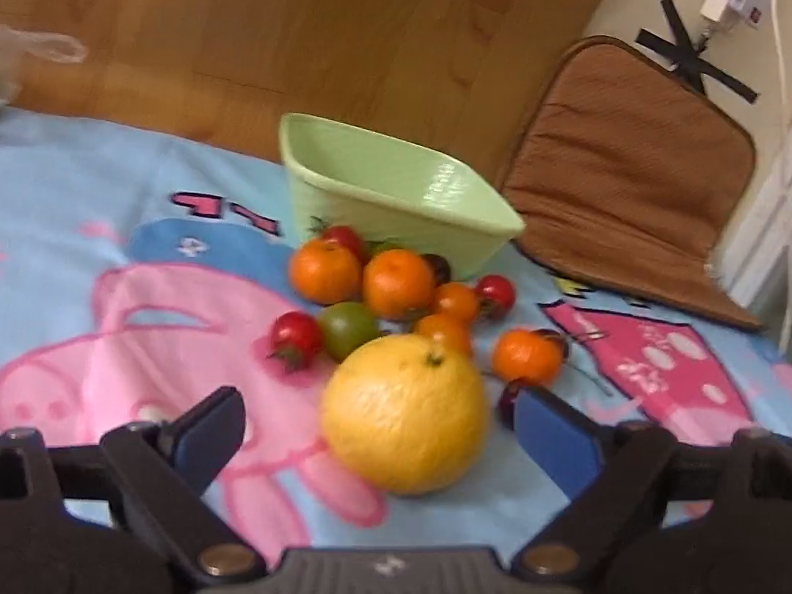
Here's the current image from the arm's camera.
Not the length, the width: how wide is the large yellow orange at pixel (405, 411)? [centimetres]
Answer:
6.1 centimetres.
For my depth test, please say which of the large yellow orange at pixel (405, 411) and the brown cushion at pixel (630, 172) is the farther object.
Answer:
The brown cushion.
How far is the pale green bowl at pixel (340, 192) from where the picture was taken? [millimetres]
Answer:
318 millimetres.
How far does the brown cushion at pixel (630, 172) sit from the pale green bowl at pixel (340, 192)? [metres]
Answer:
0.418 metres.
